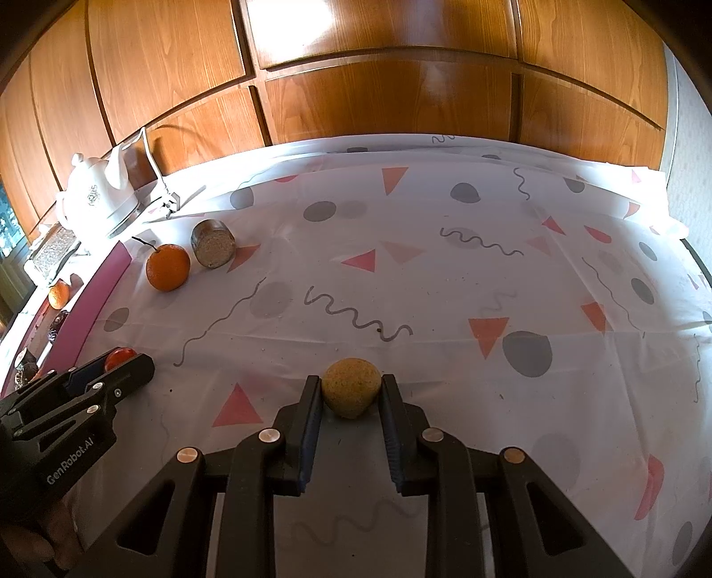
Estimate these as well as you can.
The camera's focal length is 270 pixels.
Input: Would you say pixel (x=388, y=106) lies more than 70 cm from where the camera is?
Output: no
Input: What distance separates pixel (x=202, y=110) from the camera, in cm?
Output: 31.9
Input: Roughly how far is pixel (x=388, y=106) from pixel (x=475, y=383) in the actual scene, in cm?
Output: 37.7
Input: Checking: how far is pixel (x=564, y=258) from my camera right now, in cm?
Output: 16.7
